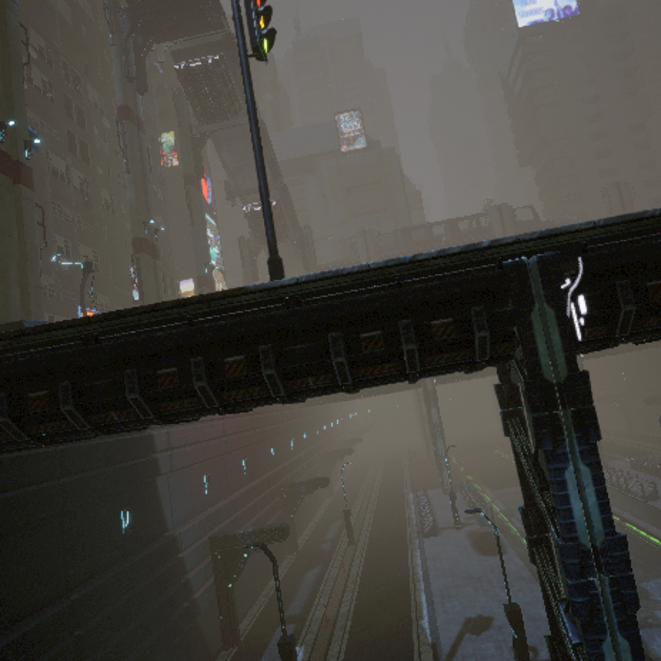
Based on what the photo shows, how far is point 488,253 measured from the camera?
822 cm

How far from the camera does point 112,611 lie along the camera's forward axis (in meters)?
14.1

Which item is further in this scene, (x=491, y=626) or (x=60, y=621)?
(x=491, y=626)

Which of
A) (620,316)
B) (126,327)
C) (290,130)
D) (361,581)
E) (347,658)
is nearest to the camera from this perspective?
(620,316)

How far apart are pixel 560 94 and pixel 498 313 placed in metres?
78.7

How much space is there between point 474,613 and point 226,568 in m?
11.2

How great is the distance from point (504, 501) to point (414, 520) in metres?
9.89

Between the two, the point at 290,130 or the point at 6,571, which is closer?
the point at 6,571

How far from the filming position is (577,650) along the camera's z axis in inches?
333

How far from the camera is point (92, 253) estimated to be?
36333 mm

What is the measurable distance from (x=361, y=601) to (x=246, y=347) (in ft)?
62.4

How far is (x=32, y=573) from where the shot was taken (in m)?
11.9

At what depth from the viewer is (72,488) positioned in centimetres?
1354

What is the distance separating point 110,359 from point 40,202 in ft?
93.6

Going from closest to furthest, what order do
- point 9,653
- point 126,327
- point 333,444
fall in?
point 126,327 < point 9,653 < point 333,444

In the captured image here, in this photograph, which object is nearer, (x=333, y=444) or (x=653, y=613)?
(x=653, y=613)

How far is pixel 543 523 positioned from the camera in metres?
10.3

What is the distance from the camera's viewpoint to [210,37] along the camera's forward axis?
3632 cm

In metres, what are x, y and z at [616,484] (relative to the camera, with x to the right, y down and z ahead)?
(22.04, 11.87, 33.23)

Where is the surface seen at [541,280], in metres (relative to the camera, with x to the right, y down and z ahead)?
(4.09, -0.96, 8.55)

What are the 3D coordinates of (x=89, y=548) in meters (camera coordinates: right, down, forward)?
(-7.14, 6.55, 14.01)

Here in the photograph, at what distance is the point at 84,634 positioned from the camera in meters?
12.9

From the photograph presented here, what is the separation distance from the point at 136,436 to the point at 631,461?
131ft
